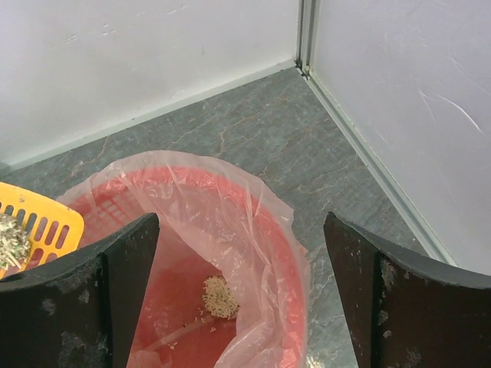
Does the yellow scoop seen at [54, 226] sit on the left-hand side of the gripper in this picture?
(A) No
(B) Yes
(B)

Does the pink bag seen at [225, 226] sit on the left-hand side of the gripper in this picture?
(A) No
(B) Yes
(B)

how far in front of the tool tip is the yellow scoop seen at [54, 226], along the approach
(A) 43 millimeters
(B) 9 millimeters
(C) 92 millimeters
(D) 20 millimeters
(A)

